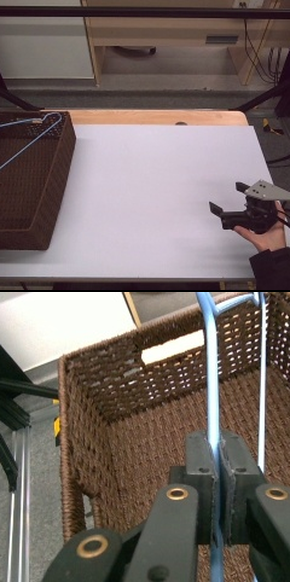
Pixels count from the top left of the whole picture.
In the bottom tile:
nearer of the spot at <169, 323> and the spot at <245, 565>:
The spot at <245, 565>.
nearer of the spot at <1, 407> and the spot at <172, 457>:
The spot at <172, 457>.
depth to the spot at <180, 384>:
14.0 inches.
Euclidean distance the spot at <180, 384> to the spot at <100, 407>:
4.4 inches.
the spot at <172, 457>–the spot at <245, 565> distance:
5.6 inches.
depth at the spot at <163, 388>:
14.0 inches.
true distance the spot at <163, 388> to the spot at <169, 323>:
3.5 inches.
